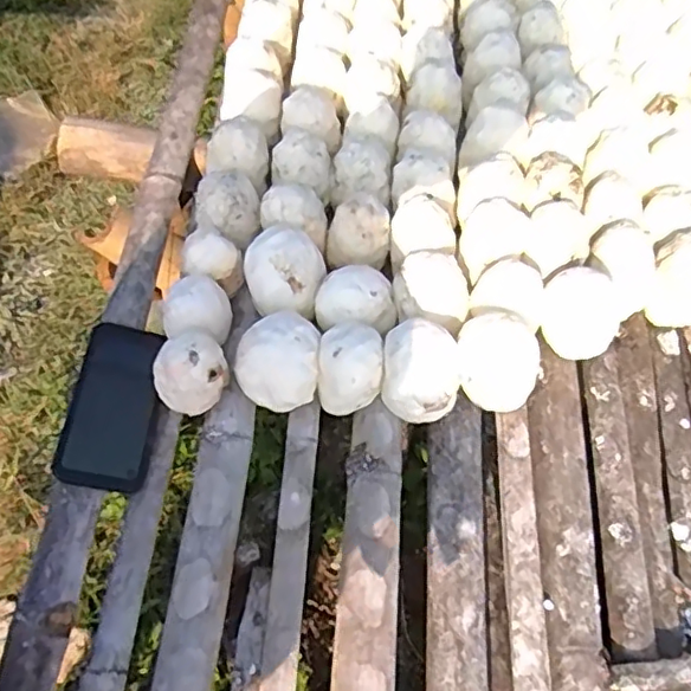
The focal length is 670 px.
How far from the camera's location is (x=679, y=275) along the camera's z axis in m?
0.740

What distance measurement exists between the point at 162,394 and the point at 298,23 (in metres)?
0.562

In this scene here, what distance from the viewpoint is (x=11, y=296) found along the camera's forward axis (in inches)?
61.18

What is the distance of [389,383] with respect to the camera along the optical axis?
2.079ft

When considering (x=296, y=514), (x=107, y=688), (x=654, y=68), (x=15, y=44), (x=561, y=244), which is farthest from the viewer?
(x=15, y=44)

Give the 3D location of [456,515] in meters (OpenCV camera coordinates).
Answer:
(0.103, 0.157, 0.624)

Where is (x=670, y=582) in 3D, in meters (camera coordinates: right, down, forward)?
(0.309, 0.226, 0.639)

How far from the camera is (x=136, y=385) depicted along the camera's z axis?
2.161 feet

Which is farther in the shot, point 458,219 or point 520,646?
point 458,219

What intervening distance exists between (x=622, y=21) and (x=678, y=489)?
679 mm

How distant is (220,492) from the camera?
0.626 m

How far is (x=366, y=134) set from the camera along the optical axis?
792mm

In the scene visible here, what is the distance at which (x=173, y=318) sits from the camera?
657 mm

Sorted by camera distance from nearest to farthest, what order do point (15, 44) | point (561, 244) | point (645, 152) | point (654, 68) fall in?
point (561, 244)
point (645, 152)
point (654, 68)
point (15, 44)

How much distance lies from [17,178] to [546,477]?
5.036ft

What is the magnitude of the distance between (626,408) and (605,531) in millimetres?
142

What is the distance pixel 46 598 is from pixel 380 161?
545 mm

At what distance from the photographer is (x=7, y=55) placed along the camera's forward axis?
6.177ft

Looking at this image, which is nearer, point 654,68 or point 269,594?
point 269,594

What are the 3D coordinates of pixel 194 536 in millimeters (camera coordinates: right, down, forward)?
(-135, 171, 602)

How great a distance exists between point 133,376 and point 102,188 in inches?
47.89

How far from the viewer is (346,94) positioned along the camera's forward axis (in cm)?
84.2

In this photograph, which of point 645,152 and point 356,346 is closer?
point 356,346
